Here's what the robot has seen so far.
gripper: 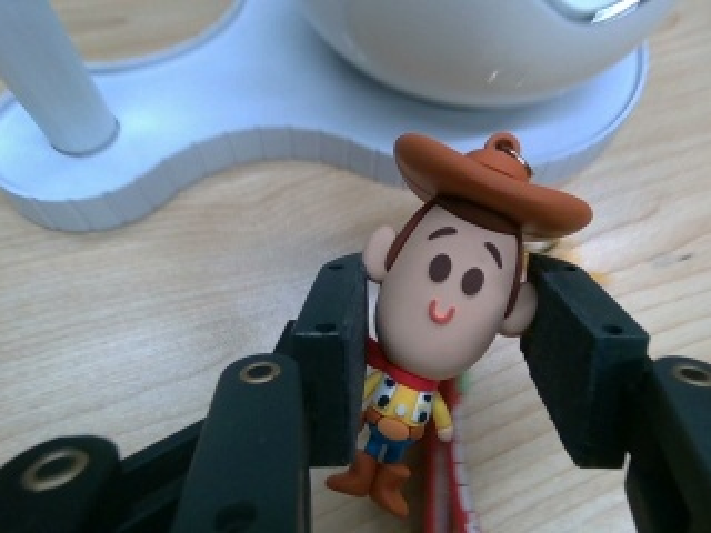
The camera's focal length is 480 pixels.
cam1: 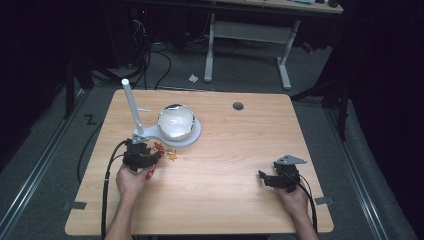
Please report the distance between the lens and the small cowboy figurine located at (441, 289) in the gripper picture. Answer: The depth is 0.087 m.
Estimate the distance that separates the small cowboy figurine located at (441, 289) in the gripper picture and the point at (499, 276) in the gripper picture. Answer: I'd say 0.011 m.
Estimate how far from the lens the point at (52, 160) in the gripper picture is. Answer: I'd estimate 0.156 m.
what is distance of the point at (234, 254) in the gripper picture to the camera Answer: Close to 0.158 m.
